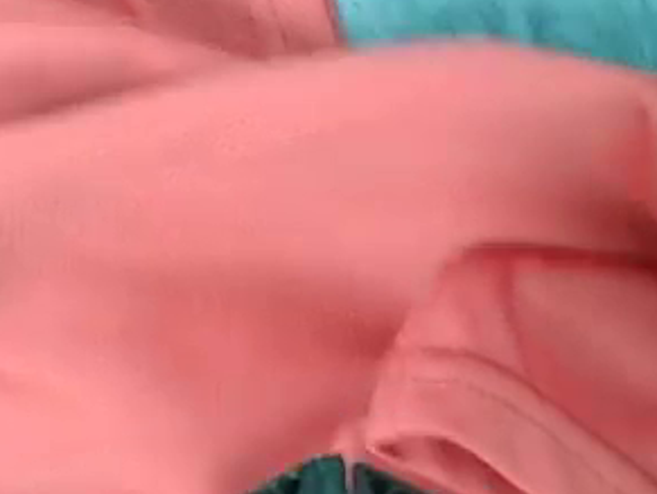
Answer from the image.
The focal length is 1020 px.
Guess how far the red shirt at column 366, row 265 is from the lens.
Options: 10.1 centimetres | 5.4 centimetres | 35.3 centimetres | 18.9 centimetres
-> 18.9 centimetres
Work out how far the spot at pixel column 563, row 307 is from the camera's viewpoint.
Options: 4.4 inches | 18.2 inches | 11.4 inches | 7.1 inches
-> 7.1 inches
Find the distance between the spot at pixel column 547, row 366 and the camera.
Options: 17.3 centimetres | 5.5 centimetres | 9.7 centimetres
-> 17.3 centimetres
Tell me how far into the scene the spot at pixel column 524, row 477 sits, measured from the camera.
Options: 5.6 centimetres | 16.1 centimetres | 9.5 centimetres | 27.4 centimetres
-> 16.1 centimetres
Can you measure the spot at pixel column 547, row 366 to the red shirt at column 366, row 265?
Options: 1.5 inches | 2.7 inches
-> 1.5 inches
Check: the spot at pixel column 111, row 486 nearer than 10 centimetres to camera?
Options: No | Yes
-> No
